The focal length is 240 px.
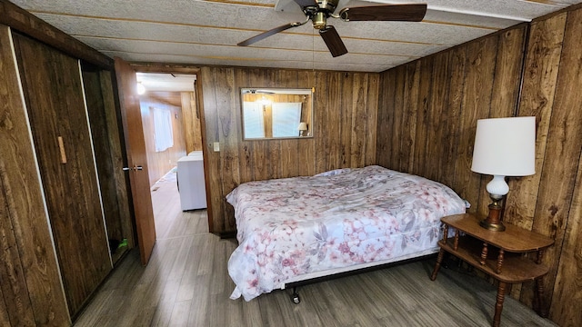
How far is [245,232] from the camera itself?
1.88m

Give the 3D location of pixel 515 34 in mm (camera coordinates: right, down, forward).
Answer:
(1750, -1012, 1856)

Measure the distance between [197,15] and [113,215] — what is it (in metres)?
2.40

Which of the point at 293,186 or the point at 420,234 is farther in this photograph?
the point at 293,186

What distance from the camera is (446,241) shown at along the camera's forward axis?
6.74 feet

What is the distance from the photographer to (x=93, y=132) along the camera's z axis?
2.45 metres

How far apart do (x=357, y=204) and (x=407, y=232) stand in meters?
0.47

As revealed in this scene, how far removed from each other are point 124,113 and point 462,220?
3.17 m

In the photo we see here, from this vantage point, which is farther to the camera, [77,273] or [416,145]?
[416,145]

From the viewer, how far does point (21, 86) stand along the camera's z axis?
1.43 m

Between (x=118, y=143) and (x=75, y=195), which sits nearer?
(x=75, y=195)

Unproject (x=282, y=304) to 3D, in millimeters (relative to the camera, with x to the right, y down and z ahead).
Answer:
(-69, 1132, 1903)

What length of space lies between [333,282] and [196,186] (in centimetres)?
276

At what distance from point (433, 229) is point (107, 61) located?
11.7 feet

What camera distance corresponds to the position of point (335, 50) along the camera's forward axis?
162 centimetres

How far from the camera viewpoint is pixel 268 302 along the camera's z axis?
192 centimetres

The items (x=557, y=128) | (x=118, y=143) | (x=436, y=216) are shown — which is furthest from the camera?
(x=118, y=143)

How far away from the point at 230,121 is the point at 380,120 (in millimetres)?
2126

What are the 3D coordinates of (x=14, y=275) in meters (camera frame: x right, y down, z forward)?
(-1.56, 0.63, 1.34)

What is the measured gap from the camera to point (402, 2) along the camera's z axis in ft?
4.61

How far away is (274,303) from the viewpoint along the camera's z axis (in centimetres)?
192

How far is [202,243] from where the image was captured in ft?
9.52

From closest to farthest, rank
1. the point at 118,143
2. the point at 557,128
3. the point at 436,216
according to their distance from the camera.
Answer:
the point at 557,128
the point at 436,216
the point at 118,143
